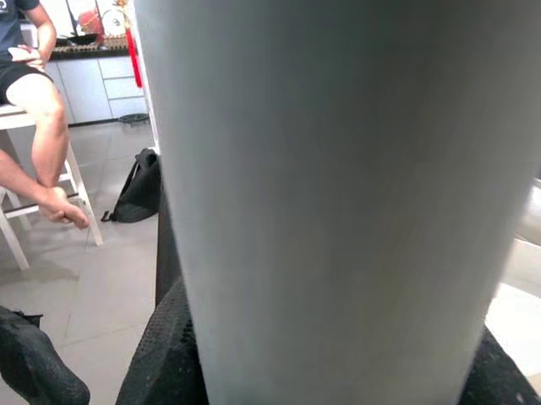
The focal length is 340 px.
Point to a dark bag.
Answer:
(139, 190)

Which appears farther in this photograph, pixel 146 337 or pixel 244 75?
pixel 146 337

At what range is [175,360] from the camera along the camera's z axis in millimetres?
61

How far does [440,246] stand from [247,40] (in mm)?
35

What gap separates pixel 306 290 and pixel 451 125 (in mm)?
27

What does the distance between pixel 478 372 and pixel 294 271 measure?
0.045 m

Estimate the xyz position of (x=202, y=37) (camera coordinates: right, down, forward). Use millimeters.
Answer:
(-7, -17, 37)

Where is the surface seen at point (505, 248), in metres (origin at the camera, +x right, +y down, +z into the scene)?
(0.034, 0.007, 0.051)

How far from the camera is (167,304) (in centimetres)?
7.1

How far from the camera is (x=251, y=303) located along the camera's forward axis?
1.98 inches

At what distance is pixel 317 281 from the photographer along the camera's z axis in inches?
1.83

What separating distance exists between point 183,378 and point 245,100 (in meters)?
0.050

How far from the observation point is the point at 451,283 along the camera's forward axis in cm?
4.9

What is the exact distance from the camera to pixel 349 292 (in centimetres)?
4.7

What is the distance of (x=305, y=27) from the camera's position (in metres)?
0.035

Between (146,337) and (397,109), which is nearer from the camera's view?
(397,109)

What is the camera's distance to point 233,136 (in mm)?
40

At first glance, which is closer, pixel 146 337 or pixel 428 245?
pixel 428 245
